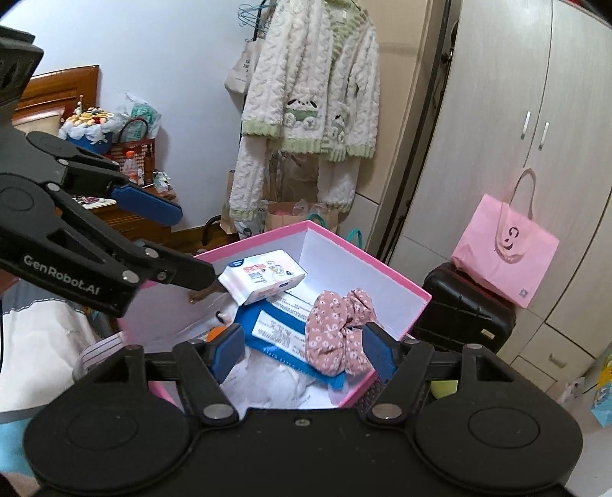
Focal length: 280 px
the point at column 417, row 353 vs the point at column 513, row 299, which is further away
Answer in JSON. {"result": "point at column 513, row 299"}
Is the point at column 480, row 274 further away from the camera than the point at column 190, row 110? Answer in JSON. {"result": false}
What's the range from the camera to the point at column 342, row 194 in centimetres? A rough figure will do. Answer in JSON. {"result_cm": 128}
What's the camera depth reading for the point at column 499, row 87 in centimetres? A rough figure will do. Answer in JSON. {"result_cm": 64}
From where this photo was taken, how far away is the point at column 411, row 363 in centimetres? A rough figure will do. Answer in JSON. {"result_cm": 8}
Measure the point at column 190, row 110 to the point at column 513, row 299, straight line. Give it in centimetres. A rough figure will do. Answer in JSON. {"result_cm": 158}
